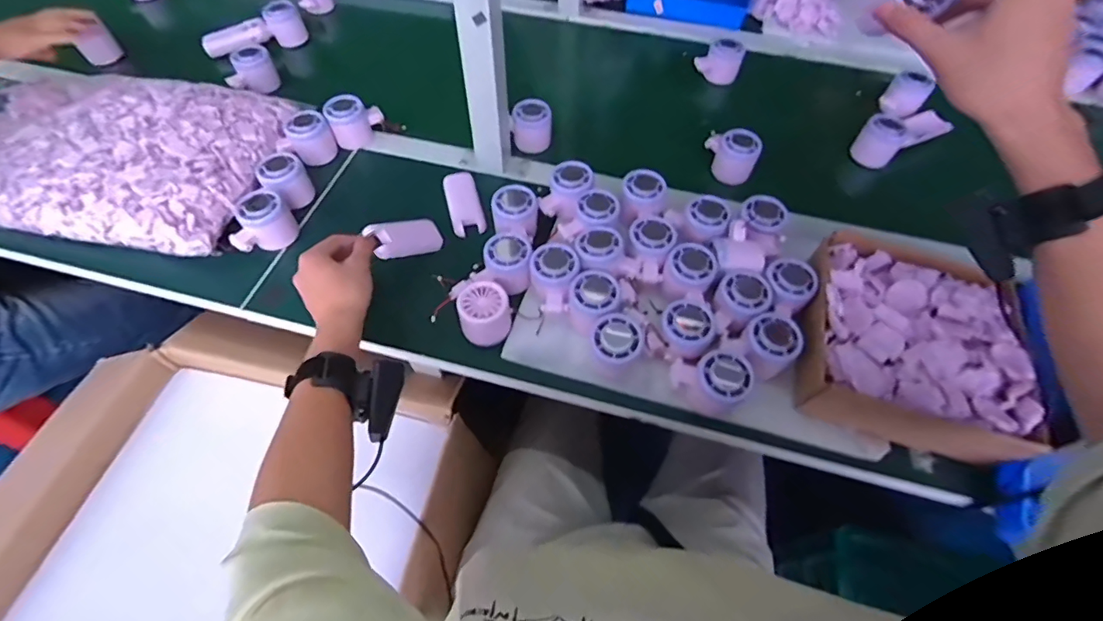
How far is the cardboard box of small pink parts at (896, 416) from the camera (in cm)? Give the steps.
Edge pixels: (817, 248), (1049, 451)
Physical size: about 32.3 cm
Apparent size = sqrt((1049 - 817)^2 + (451 - 248)^2) = 308 px
Focal length: about 500 px
Distance from the camera = focal length * physical size / apparent size = 500 * 32.3 / 308 = 52.4 cm
